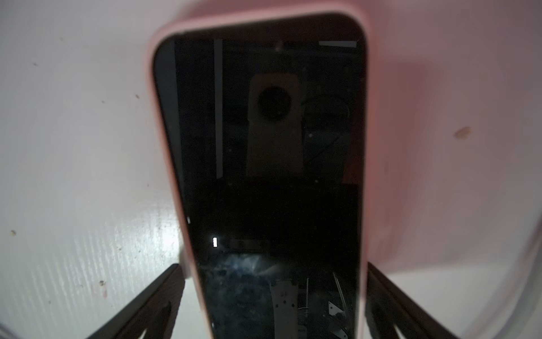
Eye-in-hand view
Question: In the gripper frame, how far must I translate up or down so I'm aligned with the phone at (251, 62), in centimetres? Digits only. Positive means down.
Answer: -8.8

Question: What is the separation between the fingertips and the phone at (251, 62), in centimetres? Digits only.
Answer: 9.0

